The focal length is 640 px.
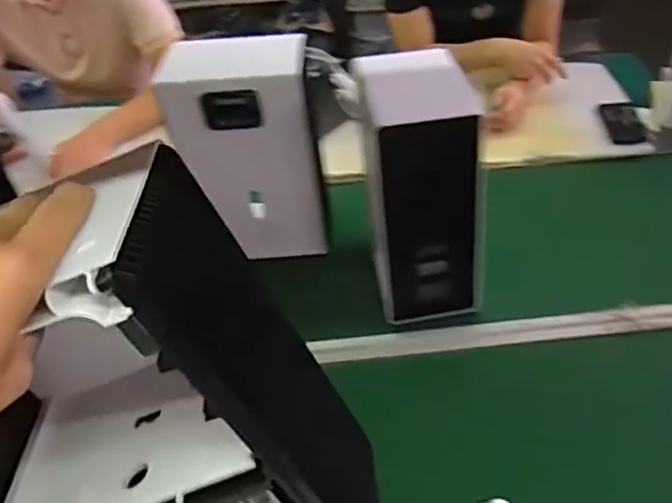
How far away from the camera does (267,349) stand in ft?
1.526

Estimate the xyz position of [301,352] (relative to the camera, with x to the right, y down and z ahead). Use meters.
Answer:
(-0.025, 0.079, 0.514)

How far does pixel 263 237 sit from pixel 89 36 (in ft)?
2.741

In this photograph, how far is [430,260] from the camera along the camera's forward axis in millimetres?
916

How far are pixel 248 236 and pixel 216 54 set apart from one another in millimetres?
314

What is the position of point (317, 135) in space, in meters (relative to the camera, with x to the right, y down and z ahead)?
(-0.031, -0.214, 1.190)

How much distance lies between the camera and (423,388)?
40.99 inches

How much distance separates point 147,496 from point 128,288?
0.177 meters

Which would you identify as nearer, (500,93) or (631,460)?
(631,460)

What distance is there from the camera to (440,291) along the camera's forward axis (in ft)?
3.144

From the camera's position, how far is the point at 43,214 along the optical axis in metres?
0.326

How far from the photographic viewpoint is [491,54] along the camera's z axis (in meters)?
1.330

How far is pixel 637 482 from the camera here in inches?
34.10

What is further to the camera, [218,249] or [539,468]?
[539,468]

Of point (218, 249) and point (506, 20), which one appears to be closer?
point (218, 249)

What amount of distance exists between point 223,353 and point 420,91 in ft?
1.795

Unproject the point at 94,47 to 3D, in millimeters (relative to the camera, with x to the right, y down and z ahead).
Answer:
(-579, -497, 1621)

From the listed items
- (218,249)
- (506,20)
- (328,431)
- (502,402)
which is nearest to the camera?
(218,249)

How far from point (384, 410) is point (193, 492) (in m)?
0.675

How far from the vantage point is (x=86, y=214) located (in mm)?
344

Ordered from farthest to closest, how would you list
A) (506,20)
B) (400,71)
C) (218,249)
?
(506,20), (400,71), (218,249)

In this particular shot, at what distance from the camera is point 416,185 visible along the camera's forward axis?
826 mm

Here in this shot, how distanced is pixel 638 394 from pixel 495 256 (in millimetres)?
312
